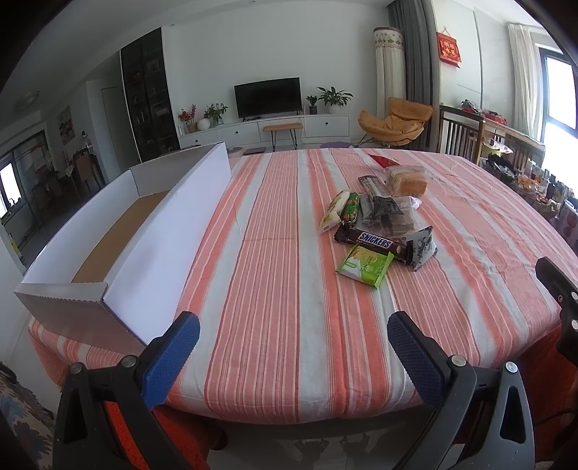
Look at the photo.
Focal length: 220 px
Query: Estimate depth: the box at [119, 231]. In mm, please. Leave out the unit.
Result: 403
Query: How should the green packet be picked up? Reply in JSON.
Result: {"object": "green packet", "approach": "from above", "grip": "gently pinch opposite sides", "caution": "avoid crushing it or knocking the items just behind it"}
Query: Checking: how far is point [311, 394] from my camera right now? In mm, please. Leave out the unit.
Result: 160
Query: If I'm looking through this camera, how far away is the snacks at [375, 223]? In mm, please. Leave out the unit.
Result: 320
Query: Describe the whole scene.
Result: A table with a striped cover fills the middle of the view, with a large open white box on the left and a group of small packaged items toward the right. Behind it are a white cabinet with a TV and plants, a tan chair, and curtains. Dark gripper parts show along the bottom and right edges.
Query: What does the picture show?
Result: A gripper camera's view of a table with a striped red-and-white cover, holding an open box and a cluster of small packaged items, in a bright living room.
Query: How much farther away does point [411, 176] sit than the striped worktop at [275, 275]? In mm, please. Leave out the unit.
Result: 97
